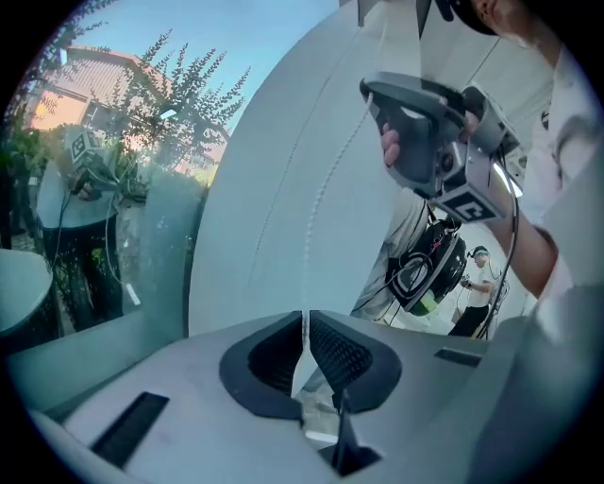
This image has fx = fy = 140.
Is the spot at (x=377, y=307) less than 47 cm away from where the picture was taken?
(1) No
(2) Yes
(1) No
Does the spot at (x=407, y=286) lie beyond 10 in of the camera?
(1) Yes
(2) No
(1) Yes
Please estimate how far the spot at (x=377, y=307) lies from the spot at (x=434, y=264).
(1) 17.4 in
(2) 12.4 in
(2) 12.4 in
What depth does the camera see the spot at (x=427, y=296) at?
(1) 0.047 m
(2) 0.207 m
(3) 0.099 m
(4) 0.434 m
(4) 0.434 m
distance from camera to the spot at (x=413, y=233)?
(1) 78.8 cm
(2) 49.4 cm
(2) 49.4 cm
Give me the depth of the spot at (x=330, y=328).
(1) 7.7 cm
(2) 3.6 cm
(1) 7.7 cm
